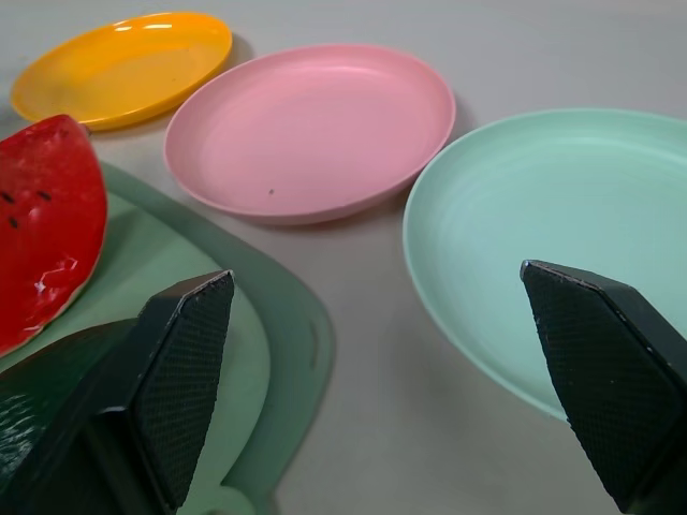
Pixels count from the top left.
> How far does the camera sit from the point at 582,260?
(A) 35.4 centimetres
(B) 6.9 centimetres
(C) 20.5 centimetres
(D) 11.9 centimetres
(C) 20.5 centimetres
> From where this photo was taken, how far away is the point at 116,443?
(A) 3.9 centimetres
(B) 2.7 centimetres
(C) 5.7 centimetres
(C) 5.7 centimetres
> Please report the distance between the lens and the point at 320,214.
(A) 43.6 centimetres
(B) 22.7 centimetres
(B) 22.7 centimetres
